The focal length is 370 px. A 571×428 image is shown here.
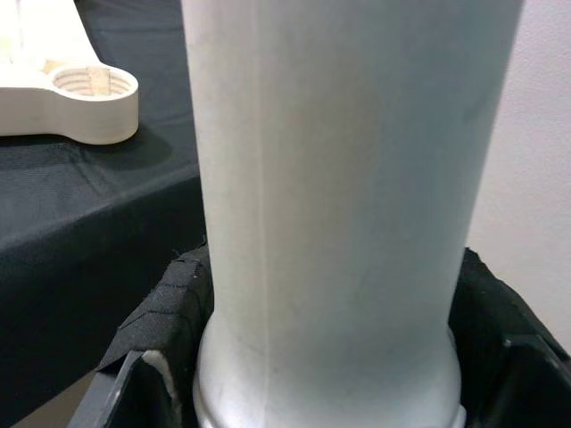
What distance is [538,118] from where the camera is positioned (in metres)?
0.369

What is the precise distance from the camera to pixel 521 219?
1.366 ft

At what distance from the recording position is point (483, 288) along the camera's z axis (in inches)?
2.74

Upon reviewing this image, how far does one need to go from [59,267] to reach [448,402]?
0.217 meters

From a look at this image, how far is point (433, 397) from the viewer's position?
0.062m

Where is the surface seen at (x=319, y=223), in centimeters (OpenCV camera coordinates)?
(0.4, 0.1, 5.2)

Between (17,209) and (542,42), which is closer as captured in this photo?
(17,209)

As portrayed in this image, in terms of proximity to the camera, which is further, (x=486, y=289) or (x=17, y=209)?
(x=17, y=209)

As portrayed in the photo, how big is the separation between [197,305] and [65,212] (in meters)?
0.178

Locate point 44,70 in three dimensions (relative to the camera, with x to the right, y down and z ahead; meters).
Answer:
(-0.201, -0.117, 0.298)

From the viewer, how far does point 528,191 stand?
0.401 m

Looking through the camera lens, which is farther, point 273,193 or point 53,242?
point 53,242

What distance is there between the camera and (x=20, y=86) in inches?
9.09

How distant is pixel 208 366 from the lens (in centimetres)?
6.5

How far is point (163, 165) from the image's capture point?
261 millimetres

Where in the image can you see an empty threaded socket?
[90,83]

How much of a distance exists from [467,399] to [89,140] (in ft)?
0.868

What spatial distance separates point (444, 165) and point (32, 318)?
0.793 feet
